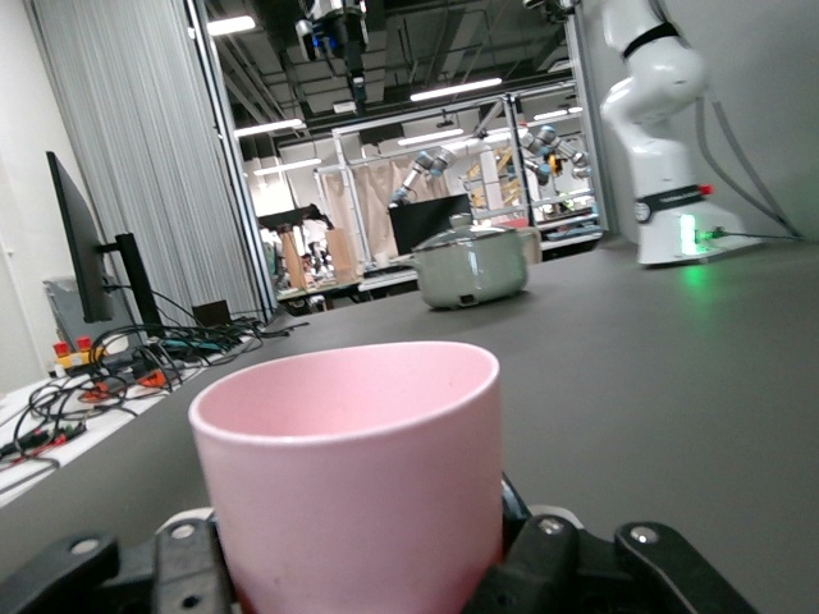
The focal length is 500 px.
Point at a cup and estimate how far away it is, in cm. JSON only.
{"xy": [352, 494], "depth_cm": 8.4}
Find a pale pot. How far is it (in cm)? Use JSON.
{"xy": [470, 267], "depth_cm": 101.3}
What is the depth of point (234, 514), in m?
0.092
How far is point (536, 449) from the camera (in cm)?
34.4
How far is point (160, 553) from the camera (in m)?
0.105
